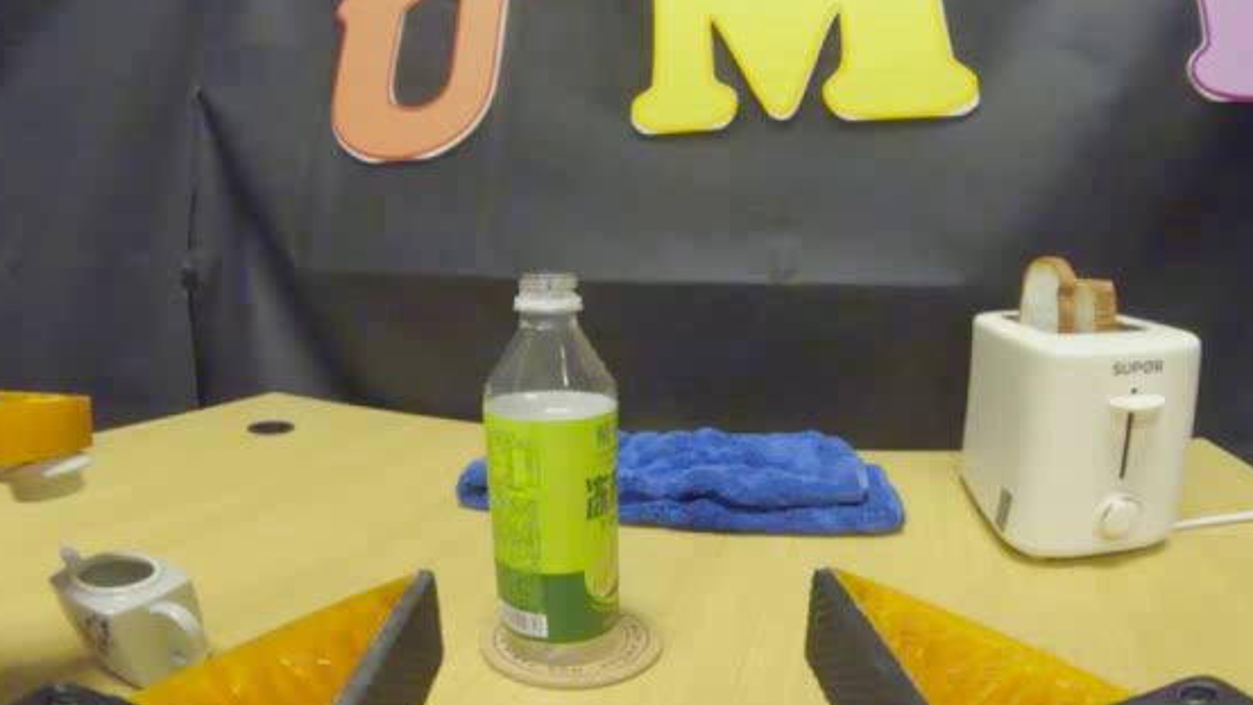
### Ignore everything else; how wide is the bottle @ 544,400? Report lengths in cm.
Around 5.5 centimeters

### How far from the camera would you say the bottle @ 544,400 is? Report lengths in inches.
Around 11.9 inches

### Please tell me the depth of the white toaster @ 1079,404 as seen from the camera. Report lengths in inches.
Around 14.0 inches

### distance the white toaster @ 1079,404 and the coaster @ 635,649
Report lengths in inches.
Around 11.4 inches

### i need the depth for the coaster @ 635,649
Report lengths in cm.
Around 32.1 centimeters

